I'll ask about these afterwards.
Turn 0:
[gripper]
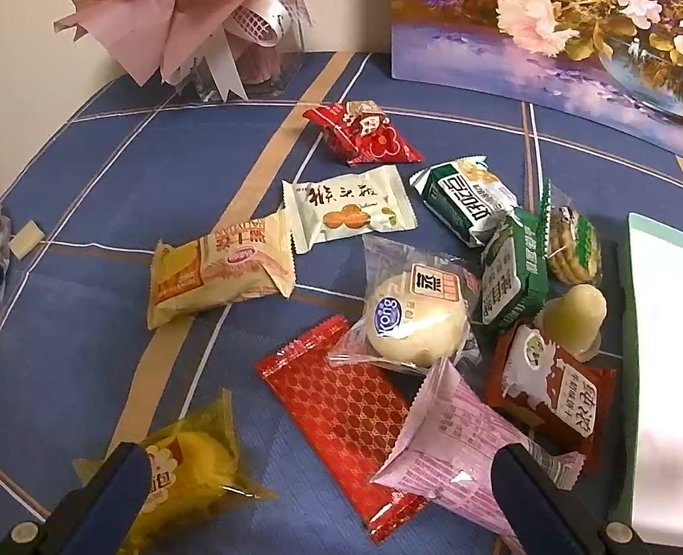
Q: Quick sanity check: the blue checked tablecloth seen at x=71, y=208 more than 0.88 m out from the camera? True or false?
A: false
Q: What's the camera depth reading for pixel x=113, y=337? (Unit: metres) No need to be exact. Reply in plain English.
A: From the lens, pixel x=113, y=337 is about 0.26 m away.
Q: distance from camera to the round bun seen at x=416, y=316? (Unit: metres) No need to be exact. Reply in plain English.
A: The range from the camera to the round bun seen at x=416, y=316 is 0.19 m.
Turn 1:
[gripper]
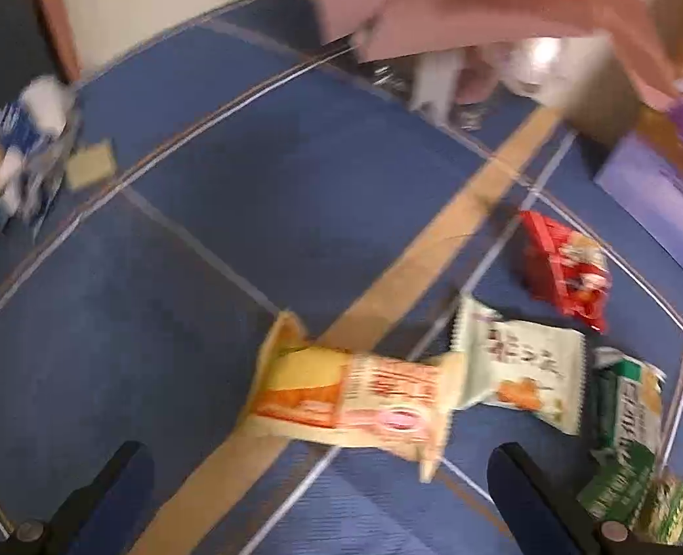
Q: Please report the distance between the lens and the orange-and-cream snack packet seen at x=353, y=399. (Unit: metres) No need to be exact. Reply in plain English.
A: The orange-and-cream snack packet seen at x=353, y=399 has a depth from the camera of 0.17 m.
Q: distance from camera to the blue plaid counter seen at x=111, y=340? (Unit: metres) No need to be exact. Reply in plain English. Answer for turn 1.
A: From where the picture was taken, the blue plaid counter seen at x=111, y=340 is about 0.21 m away.
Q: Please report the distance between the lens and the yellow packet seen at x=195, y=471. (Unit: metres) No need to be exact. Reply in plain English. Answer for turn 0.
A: Relative to the camera, the yellow packet seen at x=195, y=471 sits at a depth of 0.16 m.
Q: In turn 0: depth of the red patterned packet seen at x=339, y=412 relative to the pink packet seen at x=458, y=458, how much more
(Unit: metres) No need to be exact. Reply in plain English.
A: The red patterned packet seen at x=339, y=412 is more remote from the camera than the pink packet seen at x=458, y=458 by 0.06 m.
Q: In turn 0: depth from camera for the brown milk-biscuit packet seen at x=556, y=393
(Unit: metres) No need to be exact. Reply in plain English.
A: Looking through the camera, the brown milk-biscuit packet seen at x=556, y=393 is about 0.18 m away.
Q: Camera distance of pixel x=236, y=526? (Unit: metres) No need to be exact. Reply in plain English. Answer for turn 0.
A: The camera is separated from pixel x=236, y=526 by 0.18 m.
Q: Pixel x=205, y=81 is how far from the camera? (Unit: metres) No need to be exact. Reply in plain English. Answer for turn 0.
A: Judging by eye, pixel x=205, y=81 is 0.38 m from the camera.
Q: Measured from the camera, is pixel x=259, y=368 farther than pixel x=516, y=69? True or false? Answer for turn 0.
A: false
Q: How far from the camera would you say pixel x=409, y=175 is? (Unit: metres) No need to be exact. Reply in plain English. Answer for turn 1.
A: The depth of pixel x=409, y=175 is 0.29 m.
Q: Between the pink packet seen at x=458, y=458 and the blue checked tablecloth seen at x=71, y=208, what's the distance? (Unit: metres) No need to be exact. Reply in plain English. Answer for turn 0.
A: Straight-line distance, the pink packet seen at x=458, y=458 to the blue checked tablecloth seen at x=71, y=208: 0.43 m.
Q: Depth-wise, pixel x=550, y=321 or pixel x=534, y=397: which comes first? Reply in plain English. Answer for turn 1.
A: Of pixel x=550, y=321 and pixel x=534, y=397, the shallower in depth is pixel x=534, y=397.
